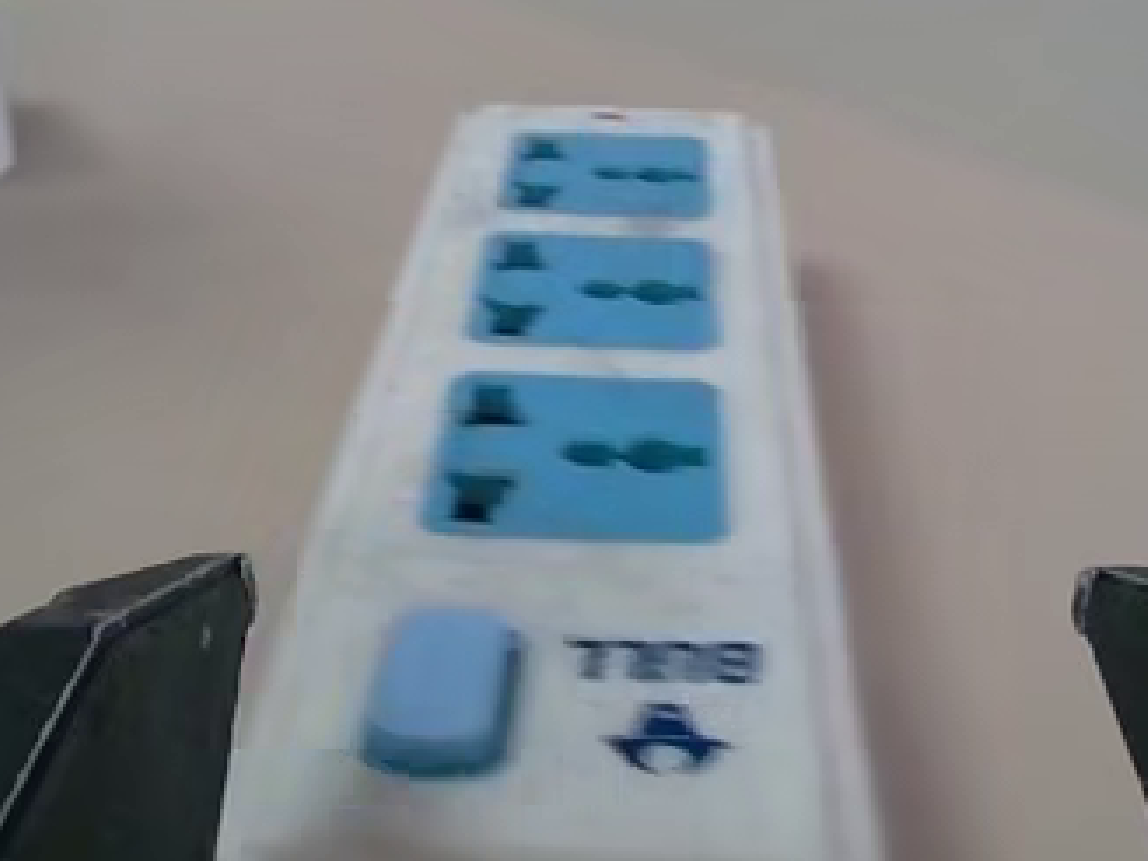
Would a computed width ratio of the power strip located at x=551, y=792 over the blue switch located at x=442, y=698 below one be a mistake? -> Yes
If the power strip located at x=551, y=792 and the blue switch located at x=442, y=698 were each laid flat in a case, which would need the shorter case, the blue switch located at x=442, y=698 or the power strip located at x=551, y=792? -> The blue switch
